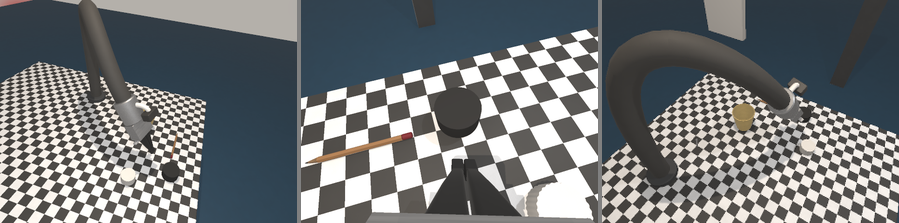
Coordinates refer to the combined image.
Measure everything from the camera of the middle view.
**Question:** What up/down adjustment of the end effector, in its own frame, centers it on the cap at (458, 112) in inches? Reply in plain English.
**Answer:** 1.2 in up in the tool frame.

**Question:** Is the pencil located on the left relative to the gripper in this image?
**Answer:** Yes.

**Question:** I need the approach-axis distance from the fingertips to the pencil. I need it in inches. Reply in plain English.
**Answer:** 2.9 in from the fingertips.

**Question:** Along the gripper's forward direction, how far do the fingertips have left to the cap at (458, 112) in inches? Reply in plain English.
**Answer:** 2.8 in in the pointing direction.

